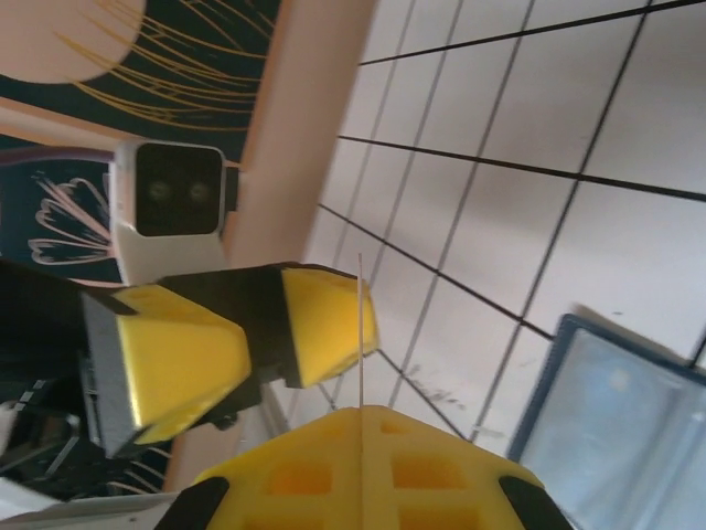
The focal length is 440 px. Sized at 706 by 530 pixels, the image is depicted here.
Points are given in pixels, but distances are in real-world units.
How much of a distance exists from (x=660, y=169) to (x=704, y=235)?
0.044 metres

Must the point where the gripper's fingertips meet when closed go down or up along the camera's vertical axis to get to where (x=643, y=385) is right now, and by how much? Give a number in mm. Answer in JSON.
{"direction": "down", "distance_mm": 23}

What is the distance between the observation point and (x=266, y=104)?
0.632 m

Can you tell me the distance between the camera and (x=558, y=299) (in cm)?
27.4

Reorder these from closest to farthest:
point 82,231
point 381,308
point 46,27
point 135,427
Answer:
point 135,427, point 381,308, point 46,27, point 82,231

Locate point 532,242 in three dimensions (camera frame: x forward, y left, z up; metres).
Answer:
(0.298, -0.123, 0.019)

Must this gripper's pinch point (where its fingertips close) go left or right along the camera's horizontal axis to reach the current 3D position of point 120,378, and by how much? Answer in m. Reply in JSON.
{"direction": "left", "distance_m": 0.072}

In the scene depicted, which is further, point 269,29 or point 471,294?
point 269,29

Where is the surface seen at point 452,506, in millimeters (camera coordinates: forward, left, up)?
(57, -13, -31)

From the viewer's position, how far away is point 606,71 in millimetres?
269

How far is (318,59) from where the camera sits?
2.086 ft

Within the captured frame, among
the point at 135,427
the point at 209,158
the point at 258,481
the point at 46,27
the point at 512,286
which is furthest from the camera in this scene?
the point at 46,27

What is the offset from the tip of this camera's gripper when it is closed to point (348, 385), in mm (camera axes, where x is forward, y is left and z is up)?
(393, 7, -95)

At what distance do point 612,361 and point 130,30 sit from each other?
2.073 ft

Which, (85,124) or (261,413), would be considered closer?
(85,124)

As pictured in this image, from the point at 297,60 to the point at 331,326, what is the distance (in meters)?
0.551

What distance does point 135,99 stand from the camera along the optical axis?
0.571 m

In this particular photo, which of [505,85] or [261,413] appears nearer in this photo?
[505,85]

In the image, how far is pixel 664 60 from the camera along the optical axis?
0.785 feet

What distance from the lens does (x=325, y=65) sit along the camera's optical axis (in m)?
0.642

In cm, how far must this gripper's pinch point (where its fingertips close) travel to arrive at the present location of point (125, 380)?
7.8

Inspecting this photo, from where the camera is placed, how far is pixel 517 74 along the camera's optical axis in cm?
33.5

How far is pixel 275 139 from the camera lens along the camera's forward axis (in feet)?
2.134

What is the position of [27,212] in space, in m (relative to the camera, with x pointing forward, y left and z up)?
(0.557, 0.421, 0.074)

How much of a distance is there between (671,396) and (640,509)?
0.185 feet

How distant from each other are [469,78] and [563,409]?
0.285 meters

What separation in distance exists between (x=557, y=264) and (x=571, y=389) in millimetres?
79
